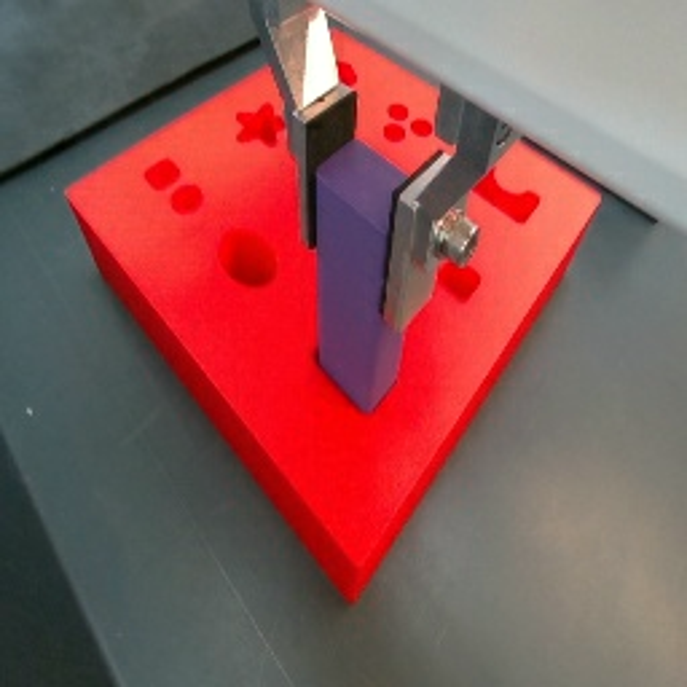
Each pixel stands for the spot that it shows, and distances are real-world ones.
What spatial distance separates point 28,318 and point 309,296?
0.187 metres

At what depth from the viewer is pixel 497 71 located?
0.066 metres

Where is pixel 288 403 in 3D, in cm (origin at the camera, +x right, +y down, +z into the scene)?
(-2.1, 1.9, 18.4)

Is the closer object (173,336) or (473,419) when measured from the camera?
(173,336)

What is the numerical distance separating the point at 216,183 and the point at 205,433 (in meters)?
0.110

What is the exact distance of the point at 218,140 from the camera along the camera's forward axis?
269mm

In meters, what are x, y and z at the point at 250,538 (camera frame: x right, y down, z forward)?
(-0.041, 0.070, 0.205)

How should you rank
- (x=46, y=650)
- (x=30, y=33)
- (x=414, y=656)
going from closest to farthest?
(x=46, y=650) < (x=414, y=656) < (x=30, y=33)

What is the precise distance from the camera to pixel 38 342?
25.4 centimetres

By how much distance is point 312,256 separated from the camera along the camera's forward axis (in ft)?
0.739

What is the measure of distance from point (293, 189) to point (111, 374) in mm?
135

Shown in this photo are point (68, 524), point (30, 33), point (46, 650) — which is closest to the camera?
point (46, 650)

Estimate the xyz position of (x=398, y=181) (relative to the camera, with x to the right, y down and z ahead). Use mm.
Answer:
(20, -39, 133)

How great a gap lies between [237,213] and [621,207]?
302mm

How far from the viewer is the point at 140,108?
1.218ft

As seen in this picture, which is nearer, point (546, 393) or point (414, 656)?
point (414, 656)

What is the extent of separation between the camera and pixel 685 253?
311 mm

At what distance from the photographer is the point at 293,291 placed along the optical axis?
0.214 meters

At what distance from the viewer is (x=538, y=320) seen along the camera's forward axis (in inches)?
10.87

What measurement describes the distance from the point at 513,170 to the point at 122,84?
12.67 inches

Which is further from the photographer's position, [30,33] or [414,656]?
[30,33]

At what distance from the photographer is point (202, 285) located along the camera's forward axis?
21.4 centimetres

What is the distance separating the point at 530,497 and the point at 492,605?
0.049m
